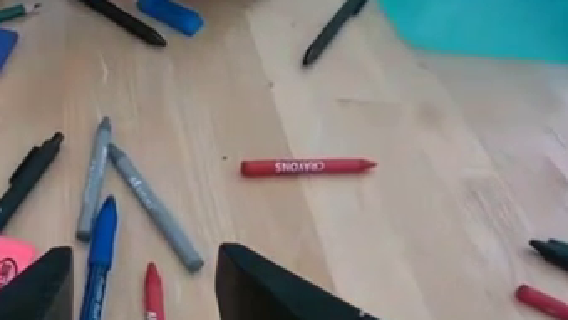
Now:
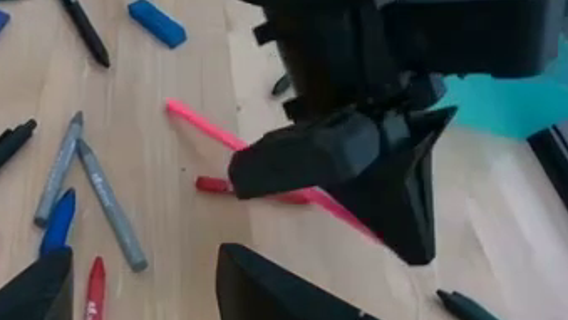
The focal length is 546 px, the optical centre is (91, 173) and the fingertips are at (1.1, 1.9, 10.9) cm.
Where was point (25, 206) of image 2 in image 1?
[66, 223]
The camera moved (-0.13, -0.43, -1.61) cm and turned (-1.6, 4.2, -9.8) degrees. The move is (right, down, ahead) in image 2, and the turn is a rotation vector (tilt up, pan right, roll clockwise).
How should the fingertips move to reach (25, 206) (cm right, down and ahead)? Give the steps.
In image 1: (66, 223)
Lens distortion: small
With the camera's turn undone = (66, 223) rotated by (1.6, -4.2, 9.8) degrees = (19, 200)
Parallax in x = 19 - 25 = -6 px, too small to triangulate
Depth ≈ 29.2 cm
Right of the camera = (x - centre x) * depth / focal length = (25 - 91) * 29.2 / 546 = -3.5 cm
Down from the camera = (y - centre y) * depth / focal length = (206 - 173) * 29.2 / 546 = 1.8 cm
From the fingertips = (right, down, depth) - fingertips = (-3.5, 1.8, 29.2) - (1.1, 1.9, 10.9) = (-4.6, -0.1, 18.3) cm
Between the fingers? no
